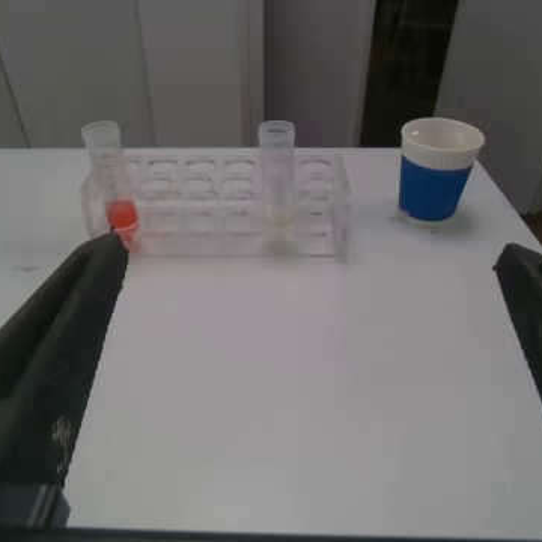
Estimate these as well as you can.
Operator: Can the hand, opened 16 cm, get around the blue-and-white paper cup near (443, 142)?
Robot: Yes
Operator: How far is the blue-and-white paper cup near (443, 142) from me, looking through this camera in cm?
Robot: It's about 49.5 cm away.
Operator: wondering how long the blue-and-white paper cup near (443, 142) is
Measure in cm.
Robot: around 10.3 cm
